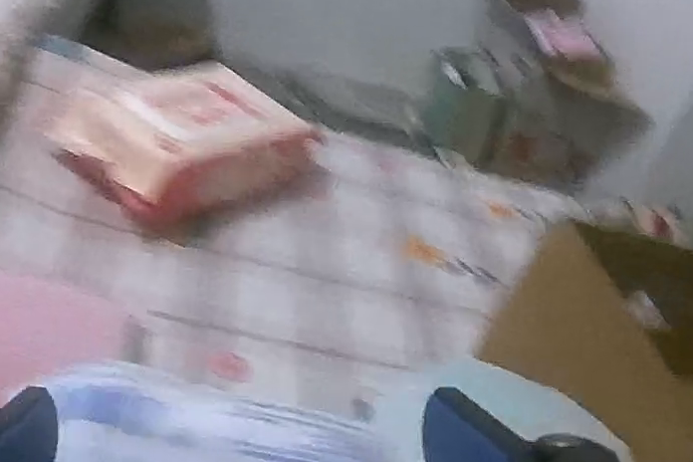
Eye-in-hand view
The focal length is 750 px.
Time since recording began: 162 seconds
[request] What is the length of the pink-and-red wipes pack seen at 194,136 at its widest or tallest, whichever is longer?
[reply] 18.6 cm
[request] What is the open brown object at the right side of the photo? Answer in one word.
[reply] Box
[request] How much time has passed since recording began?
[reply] 162 seconds
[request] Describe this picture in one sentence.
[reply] A blurry, tilted view shows a pale checked surface with a pink-and-red package on it, an open brown box at the right, more clutter at the back, and two dark gripper tips along the bottom edge.
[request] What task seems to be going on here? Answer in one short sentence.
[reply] The gripper seems to be moving over a cluttered table, but the exact task isn't clear.
